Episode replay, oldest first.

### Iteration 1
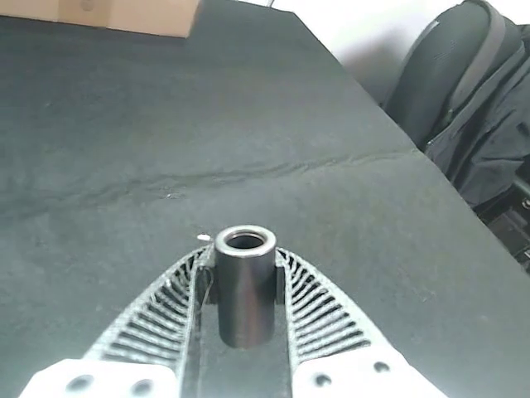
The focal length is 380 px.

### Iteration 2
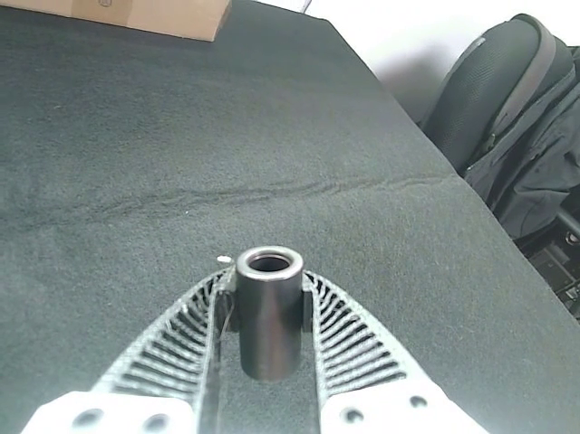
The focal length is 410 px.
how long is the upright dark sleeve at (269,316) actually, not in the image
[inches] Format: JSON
{"answer_in": 1.6}

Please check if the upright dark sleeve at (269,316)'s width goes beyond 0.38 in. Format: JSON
{"answer": true}

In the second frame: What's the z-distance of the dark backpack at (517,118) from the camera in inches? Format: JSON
{"answer_in": 27.9}

